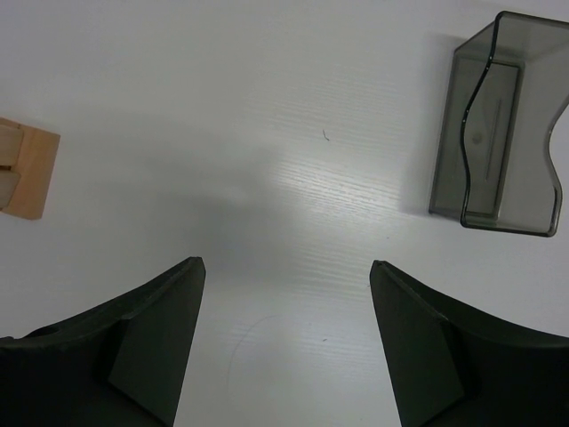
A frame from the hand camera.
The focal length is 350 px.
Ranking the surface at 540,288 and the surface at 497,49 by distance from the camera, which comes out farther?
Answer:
surface at 540,288
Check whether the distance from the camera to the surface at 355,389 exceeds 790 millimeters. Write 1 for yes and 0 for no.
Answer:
0
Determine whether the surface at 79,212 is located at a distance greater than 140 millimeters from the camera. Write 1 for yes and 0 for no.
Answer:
1
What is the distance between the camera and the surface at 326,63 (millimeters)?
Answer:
305
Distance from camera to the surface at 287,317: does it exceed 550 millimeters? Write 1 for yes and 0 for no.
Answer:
0
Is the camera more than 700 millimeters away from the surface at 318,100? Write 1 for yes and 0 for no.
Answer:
0
